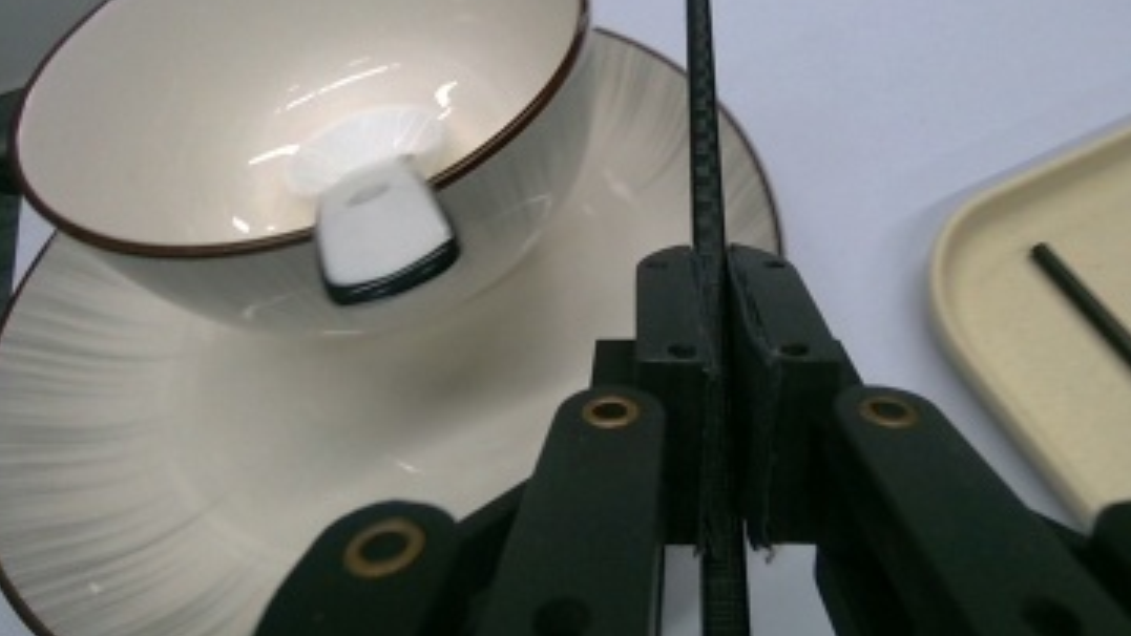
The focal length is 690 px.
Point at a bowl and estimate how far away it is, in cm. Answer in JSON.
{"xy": [363, 36], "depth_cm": 18.3}
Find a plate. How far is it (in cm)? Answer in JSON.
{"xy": [187, 439], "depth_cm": 16.3}
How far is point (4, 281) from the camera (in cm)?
105.9
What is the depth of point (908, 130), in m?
0.208
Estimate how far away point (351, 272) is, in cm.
8.5
